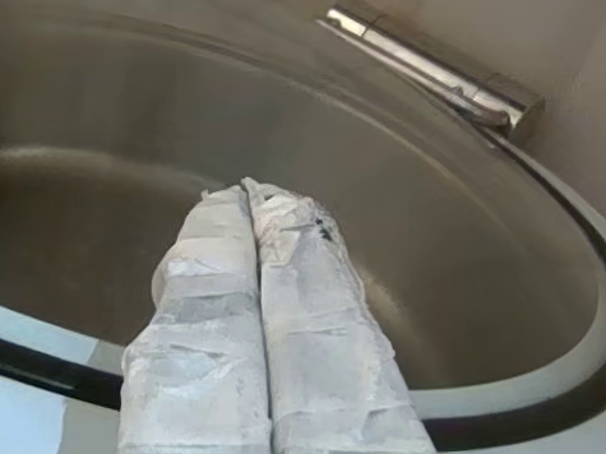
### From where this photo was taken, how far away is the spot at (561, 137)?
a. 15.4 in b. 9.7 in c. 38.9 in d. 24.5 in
a

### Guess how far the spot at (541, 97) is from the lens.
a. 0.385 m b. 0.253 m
a

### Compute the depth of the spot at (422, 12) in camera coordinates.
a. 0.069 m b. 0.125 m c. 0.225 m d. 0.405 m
d

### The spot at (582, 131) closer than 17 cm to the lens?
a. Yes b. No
b

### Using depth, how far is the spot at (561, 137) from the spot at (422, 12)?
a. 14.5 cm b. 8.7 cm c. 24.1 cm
b

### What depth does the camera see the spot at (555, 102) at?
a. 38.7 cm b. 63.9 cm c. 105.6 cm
a

